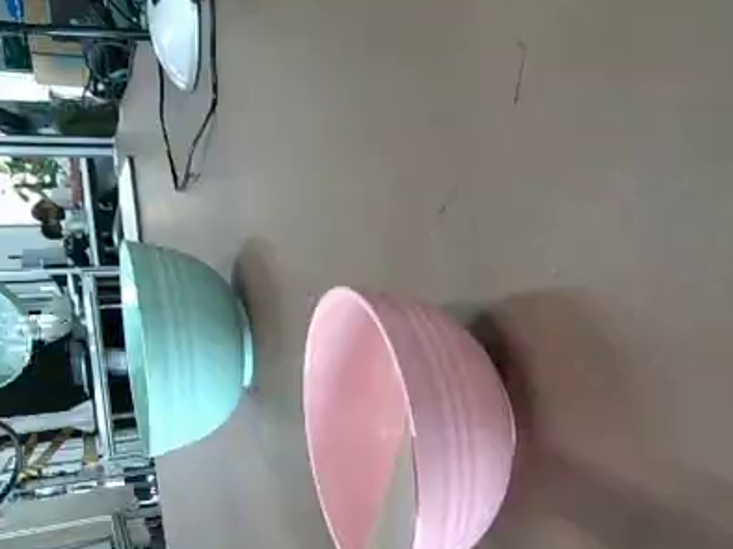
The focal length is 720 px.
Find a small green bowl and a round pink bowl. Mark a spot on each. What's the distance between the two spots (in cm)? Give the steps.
Small green bowl: pixel (186, 330), depth ≈ 59.2 cm
Round pink bowl: pixel (373, 373), depth ≈ 32.2 cm
Offset across the image ≈ 18.9 cm
Depth offset = 59.2 − 32.2 = 27.0 cm
Total distance = √(offset across the image² + depth offset²) = √(18.9² + 27.0²) = 33.0 cm
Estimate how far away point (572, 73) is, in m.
0.226
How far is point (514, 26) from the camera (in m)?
0.250
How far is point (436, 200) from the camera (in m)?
0.316
